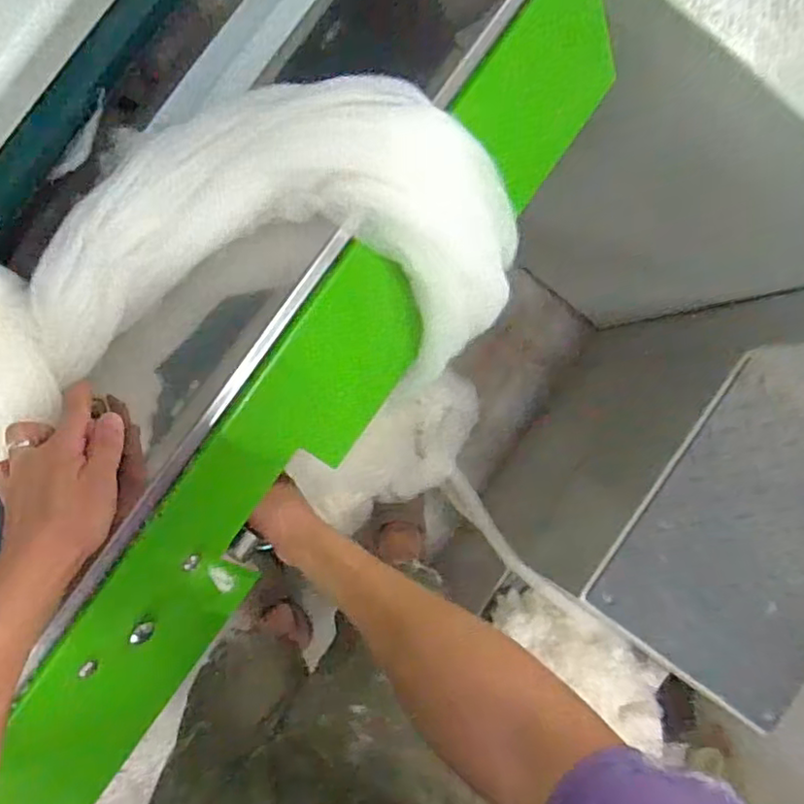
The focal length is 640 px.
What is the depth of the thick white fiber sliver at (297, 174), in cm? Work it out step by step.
Endpoints: (45, 249), (517, 247)
Physical size ≈ 35.3 cm
Size in the image = √((517 - 45)² + (249 - 247)²) = 472 px
Distance from the camera = focal length × physical size / size in the image = 640 × 35.3 / 472 = 47.9 cm
